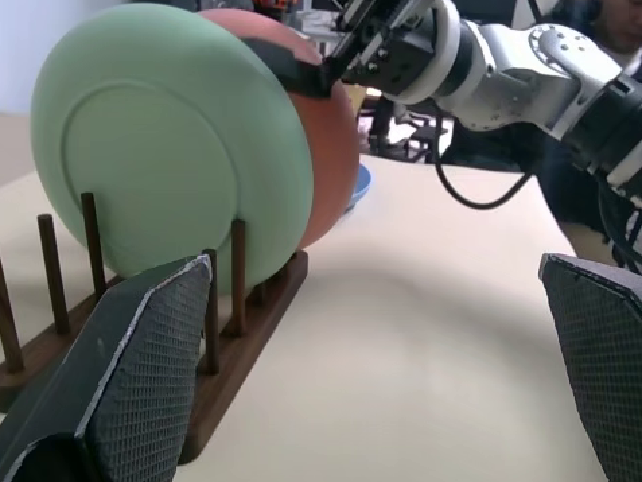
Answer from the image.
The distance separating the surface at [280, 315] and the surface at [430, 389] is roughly 0.116 m.
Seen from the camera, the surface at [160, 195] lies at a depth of 0.312 m.
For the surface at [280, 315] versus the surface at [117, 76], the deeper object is the surface at [280, 315].
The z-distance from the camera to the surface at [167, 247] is 0.332 m.
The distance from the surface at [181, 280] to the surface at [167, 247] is 0.255 m.
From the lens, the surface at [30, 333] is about 0.343 m away.
